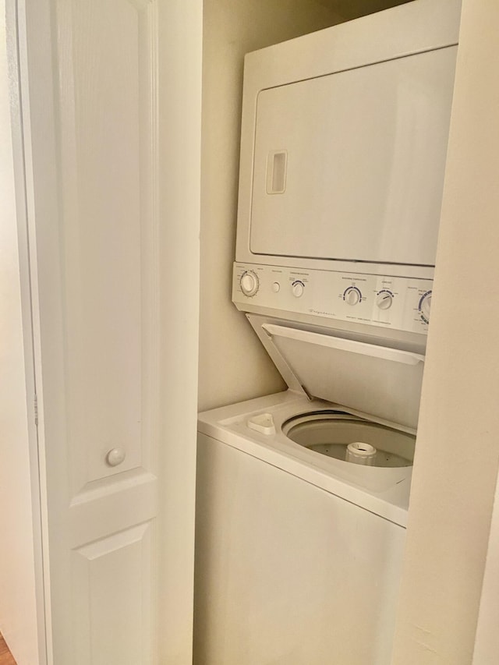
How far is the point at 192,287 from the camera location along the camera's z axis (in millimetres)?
1280

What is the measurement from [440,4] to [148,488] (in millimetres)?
1377

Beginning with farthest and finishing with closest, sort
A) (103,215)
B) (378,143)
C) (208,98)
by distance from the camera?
(208,98)
(378,143)
(103,215)

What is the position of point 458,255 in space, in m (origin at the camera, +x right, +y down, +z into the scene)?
(0.32, -0.12, 0.74)

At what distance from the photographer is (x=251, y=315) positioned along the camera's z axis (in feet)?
5.65

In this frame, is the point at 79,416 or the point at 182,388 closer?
the point at 79,416

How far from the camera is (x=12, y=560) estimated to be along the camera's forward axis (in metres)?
1.48

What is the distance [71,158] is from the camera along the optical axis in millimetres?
998

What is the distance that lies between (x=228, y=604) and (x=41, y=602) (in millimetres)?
619

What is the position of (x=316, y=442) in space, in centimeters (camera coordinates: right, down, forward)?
(24, 39, 172)

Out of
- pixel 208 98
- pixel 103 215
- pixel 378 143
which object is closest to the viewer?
pixel 103 215

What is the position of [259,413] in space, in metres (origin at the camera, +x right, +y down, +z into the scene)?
(0.03, 0.28, 1.66)

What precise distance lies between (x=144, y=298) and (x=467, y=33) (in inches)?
32.6

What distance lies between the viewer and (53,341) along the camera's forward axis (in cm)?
103

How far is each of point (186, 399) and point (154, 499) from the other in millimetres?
281

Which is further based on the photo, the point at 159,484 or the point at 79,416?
the point at 159,484

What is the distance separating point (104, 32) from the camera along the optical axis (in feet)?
3.31

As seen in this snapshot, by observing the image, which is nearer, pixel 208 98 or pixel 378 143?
pixel 378 143

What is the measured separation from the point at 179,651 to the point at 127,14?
170cm

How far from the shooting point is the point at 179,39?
1.14 meters

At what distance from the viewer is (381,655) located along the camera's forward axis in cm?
112

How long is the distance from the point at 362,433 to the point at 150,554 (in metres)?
0.82

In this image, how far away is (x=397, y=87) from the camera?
121cm
